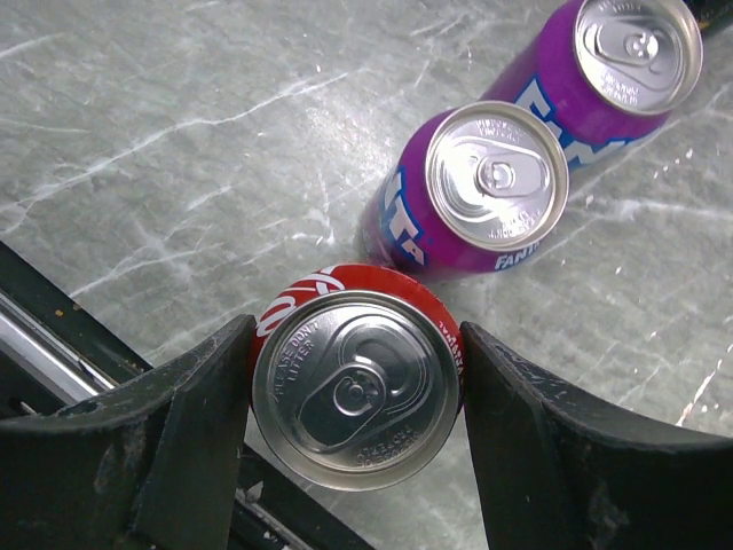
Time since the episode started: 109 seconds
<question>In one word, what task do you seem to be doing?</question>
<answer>grasping</answer>
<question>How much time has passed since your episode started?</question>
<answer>109 seconds have passed since the episode started.</answer>
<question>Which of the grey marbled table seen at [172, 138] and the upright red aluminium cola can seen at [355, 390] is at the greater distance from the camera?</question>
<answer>The grey marbled table is the more distant one.</answer>
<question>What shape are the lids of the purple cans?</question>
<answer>The lids of the purple cans are round.</answer>
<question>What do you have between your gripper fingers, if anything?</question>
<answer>a red soda can</answer>
